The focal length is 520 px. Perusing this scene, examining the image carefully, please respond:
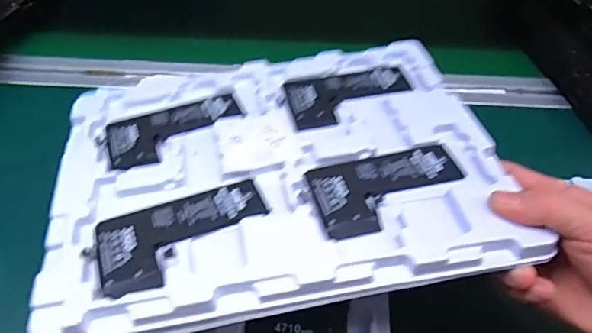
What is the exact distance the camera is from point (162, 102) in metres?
0.39

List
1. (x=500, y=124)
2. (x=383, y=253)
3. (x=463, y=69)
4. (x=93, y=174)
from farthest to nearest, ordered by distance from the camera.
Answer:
1. (x=463, y=69)
2. (x=500, y=124)
3. (x=93, y=174)
4. (x=383, y=253)

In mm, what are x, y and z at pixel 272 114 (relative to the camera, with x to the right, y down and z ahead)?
(-17, -38, 373)

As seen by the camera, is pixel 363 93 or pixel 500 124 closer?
pixel 363 93

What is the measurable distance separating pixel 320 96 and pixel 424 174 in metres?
0.10

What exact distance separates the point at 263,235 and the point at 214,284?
4.0 cm

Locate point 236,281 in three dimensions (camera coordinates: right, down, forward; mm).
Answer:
(-30, 58, 262)

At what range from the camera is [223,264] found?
0.27 meters

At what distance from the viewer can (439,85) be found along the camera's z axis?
39.2cm

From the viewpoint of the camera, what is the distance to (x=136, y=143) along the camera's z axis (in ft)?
1.17

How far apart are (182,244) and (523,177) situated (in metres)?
0.22

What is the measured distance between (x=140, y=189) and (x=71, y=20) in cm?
32.8

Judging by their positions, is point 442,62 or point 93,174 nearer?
point 93,174

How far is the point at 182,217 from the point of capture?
0.981ft

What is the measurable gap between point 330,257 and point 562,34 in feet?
1.23

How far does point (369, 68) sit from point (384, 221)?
0.534 ft

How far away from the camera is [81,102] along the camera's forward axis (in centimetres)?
39.0

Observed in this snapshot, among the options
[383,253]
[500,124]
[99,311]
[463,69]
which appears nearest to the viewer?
[99,311]

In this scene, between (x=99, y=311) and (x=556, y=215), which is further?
(x=556, y=215)

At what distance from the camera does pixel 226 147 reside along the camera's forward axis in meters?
0.34

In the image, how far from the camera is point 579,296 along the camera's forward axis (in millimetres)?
294

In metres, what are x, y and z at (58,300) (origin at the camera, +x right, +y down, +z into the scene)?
(-0.117, 0.066, 0.254)

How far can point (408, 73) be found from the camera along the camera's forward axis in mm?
405
